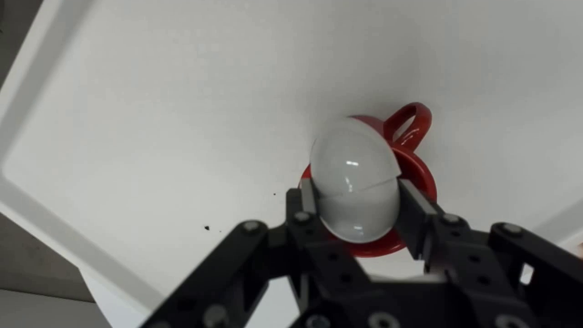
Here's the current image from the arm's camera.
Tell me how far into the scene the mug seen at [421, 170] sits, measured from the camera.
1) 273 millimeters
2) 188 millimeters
2
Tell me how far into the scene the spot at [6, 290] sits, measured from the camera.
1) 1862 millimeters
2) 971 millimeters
1
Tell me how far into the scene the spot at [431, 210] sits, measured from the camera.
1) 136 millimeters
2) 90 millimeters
1
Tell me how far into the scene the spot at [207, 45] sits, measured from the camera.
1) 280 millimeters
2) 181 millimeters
1
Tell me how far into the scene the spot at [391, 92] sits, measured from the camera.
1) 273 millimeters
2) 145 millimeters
1
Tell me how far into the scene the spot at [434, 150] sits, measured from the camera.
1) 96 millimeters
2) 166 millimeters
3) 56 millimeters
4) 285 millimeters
4
